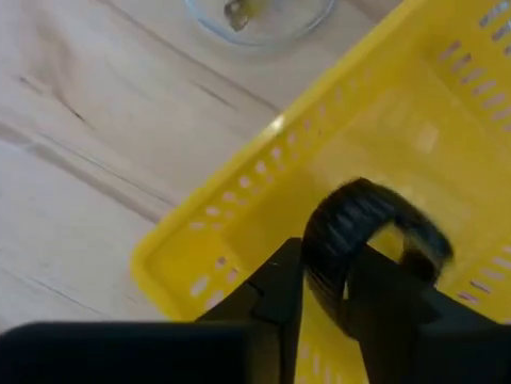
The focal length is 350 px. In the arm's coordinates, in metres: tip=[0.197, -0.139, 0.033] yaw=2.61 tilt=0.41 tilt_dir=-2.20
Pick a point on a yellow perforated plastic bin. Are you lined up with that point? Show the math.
Yellow perforated plastic bin: pixel (483, 139)
Spot straight below the gripper: (326, 252)
Error right in the picture ≈ 0.081 m
Error up in the picture ≈ 0.046 m
Picture right, in the arm's axes = (cos(yaw), sin(yaw)) = (cos(2.61), sin(2.61)) = (-0.862, 0.507)
Picture up, in the arm's axes = (-sin(yaw), cos(yaw)) = (-0.507, -0.862)
Move = error right × picture right + error up × picture up = 0.081 × (-0.862, 0.507) + 0.046 × (-0.507, -0.862) = (-0.093, 0.001) m
Target = tip + move = (0.197, -0.139) + (-0.093, 0.001) = (0.104, -0.138) m
Distance to move = √((-0.093)² + 0.001²) = 0.093 m
Lined up (within 0.02 m)? 0.093 ≥ 0.02, so no
